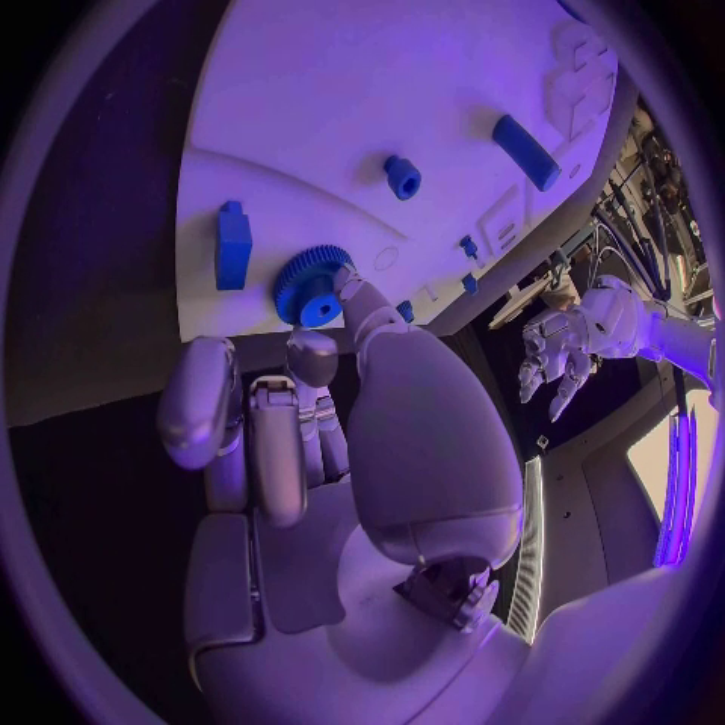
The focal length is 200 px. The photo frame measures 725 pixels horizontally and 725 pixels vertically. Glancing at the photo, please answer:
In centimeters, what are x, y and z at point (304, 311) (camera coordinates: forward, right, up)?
(12.3, -3.2, 2.5)

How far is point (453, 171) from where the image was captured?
0.292 feet

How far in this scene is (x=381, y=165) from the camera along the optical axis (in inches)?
2.87

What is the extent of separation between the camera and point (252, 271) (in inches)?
4.09

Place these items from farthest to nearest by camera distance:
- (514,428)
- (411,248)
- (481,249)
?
1. (514,428)
2. (481,249)
3. (411,248)

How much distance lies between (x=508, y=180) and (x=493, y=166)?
0.191 ft

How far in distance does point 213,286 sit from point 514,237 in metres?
0.331

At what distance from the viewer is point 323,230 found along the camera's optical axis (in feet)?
0.347

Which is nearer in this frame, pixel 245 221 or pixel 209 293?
pixel 245 221

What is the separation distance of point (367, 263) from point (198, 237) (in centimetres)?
11.6

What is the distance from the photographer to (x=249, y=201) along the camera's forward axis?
7.1 cm

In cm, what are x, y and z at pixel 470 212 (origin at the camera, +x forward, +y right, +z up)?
(14.5, 10.1, 10.6)

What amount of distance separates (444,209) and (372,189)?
6.6 centimetres

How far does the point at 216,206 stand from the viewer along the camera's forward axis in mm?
65

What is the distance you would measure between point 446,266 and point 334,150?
191 millimetres

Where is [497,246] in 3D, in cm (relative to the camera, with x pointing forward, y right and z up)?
(21.0, 18.3, 11.9)

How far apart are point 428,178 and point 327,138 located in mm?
62

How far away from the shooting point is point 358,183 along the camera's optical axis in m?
0.077

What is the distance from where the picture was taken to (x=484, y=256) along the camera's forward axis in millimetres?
232

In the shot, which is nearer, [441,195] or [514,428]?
[441,195]

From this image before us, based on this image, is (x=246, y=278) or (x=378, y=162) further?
(x=246, y=278)

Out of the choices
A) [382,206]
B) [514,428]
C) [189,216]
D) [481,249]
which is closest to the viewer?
[189,216]

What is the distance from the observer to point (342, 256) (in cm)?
12.0
